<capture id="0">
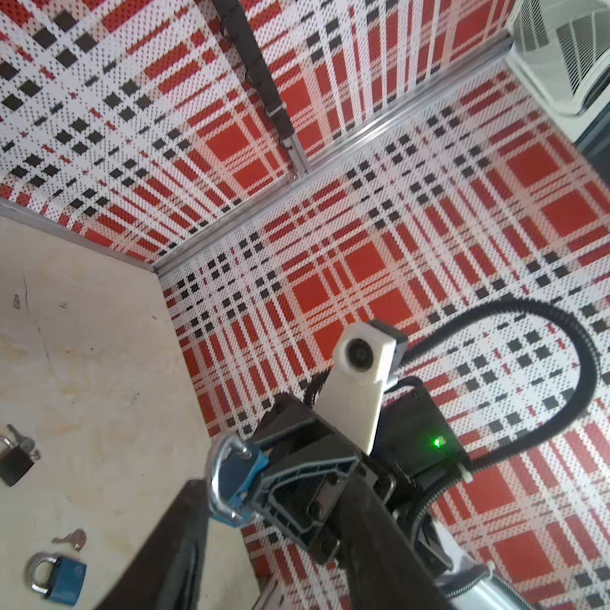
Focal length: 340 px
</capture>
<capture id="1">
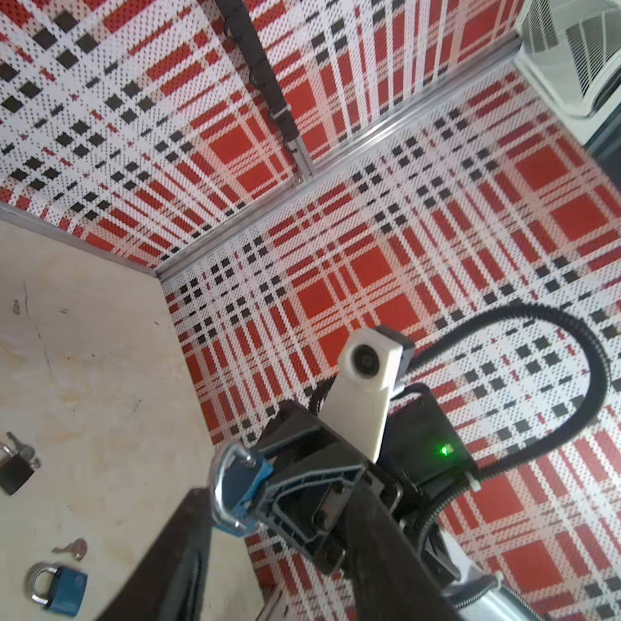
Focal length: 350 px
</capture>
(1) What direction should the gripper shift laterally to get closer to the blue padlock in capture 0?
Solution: Left.
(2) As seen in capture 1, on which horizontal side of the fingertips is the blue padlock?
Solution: Left.
